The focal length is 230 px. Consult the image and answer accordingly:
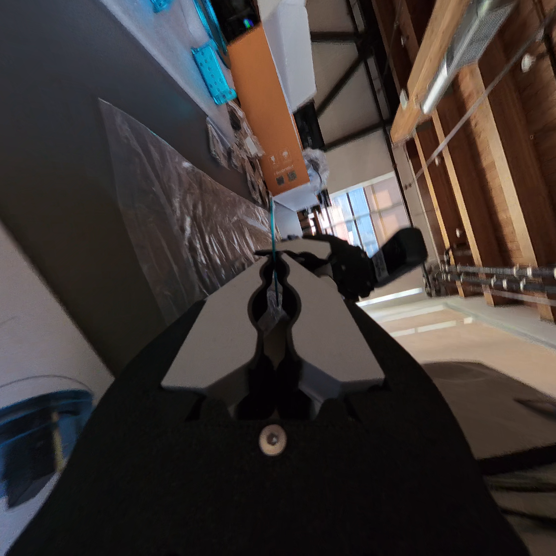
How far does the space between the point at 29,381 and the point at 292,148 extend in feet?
1.58

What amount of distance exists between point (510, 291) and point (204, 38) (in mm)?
5063

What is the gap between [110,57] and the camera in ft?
0.49

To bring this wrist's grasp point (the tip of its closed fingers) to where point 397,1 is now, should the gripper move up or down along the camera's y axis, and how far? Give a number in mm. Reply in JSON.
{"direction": "up", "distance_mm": 5410}

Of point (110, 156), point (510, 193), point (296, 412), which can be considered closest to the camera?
point (110, 156)

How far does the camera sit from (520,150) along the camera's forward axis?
2.90 meters

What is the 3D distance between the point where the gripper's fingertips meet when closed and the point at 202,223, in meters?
0.09

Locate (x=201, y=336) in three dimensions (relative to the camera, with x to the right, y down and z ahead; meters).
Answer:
(-0.026, 0.020, 0.079)

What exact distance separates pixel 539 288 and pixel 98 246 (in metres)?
4.09

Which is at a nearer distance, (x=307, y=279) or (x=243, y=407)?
(x=307, y=279)

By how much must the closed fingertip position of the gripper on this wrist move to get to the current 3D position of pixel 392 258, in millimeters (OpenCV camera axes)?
(130, -8, 113)

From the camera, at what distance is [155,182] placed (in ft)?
0.51

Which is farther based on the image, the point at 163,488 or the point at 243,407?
the point at 243,407

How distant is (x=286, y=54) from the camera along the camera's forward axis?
705mm

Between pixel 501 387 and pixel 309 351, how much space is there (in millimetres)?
393

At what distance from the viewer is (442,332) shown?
387.0cm

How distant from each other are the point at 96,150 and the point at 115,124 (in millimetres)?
28

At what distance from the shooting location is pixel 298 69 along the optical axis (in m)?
0.71

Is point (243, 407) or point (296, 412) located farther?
point (296, 412)

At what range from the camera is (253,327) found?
82 millimetres

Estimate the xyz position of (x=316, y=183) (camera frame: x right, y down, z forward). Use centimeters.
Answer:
(10.9, -26.7, 65.5)

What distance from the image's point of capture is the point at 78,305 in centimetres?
9.4

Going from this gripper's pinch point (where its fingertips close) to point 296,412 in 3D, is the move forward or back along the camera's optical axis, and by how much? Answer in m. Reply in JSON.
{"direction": "forward", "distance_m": 0.071}

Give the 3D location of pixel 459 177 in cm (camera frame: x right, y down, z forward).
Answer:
(316.6, -175.1, 407.1)

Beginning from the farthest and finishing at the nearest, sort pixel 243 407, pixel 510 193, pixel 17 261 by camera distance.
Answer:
pixel 510 193 → pixel 243 407 → pixel 17 261

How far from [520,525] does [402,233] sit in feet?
0.83

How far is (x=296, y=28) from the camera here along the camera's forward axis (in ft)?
2.26
